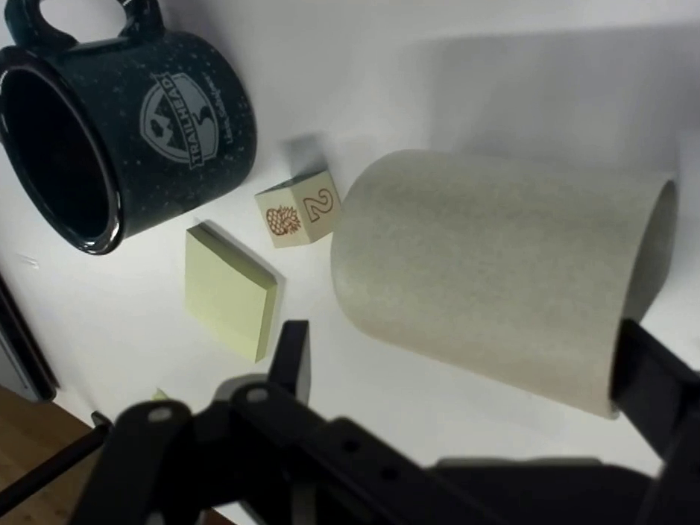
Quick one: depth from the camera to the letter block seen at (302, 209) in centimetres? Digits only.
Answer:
27
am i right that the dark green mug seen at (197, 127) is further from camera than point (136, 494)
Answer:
yes
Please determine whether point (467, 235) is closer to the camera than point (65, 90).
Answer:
yes
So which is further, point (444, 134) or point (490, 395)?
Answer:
point (490, 395)
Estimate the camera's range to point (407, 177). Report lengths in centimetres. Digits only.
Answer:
19
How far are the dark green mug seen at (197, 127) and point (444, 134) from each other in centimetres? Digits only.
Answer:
12
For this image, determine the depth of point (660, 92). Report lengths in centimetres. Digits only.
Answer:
18
